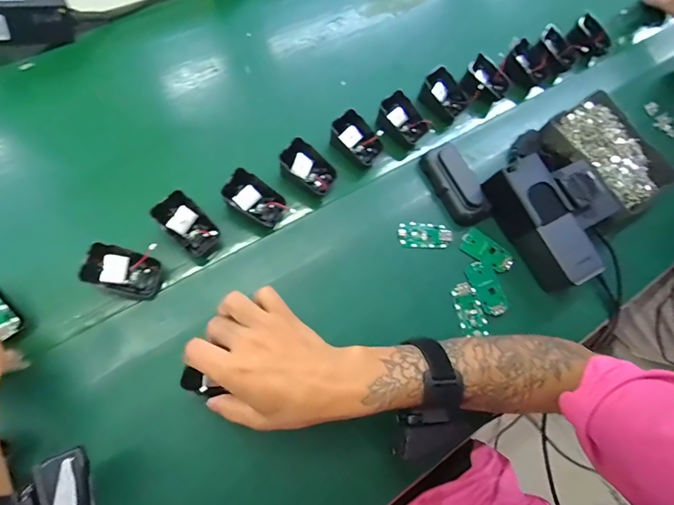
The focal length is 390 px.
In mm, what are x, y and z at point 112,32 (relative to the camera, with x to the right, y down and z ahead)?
(-337, -330, 569)

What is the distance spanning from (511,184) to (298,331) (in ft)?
1.008

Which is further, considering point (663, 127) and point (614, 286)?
point (663, 127)

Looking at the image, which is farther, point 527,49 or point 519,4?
point 519,4

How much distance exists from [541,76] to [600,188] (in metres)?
0.214

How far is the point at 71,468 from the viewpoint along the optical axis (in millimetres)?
271

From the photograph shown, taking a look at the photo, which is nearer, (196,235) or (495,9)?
(196,235)

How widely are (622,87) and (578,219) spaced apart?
13.39 inches

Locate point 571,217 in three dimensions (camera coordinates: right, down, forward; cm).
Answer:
(27.3, -4.1, 45.8)

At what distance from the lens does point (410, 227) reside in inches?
18.45

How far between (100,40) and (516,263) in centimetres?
67.0

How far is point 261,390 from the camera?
11.50 inches

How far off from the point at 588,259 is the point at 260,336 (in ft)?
1.240

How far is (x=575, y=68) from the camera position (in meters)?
0.644

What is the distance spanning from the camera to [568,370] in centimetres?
33.5

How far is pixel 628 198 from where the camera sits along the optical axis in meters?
0.511

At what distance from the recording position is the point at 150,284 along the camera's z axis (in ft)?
1.321

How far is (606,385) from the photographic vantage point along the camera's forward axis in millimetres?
316

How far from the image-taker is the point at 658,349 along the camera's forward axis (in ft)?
2.332

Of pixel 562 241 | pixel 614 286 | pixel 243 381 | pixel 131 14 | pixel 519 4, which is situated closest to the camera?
pixel 243 381

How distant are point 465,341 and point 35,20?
617 mm

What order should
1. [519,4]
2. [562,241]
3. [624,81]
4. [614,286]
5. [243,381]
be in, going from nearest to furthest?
[243,381] < [562,241] < [614,286] < [624,81] < [519,4]

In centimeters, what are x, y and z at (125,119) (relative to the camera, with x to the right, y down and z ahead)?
(-35.0, -22.0, 62.6)
